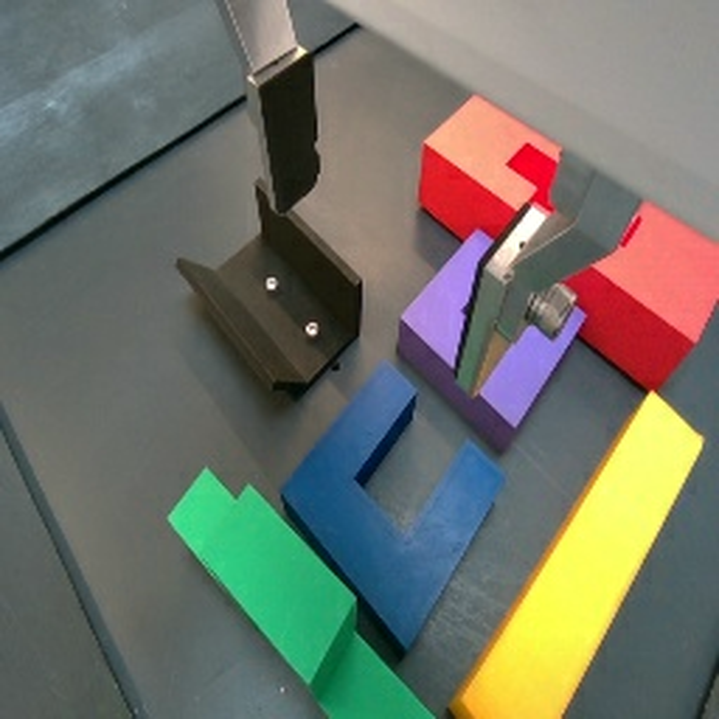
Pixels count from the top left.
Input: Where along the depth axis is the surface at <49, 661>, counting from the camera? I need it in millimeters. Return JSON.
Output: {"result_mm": 230}
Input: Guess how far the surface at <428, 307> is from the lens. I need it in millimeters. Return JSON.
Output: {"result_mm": 327}
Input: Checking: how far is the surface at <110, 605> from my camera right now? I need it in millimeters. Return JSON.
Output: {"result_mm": 264}
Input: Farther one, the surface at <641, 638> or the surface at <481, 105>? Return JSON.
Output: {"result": "surface at <481, 105>"}
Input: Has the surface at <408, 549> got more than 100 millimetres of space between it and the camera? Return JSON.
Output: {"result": true}
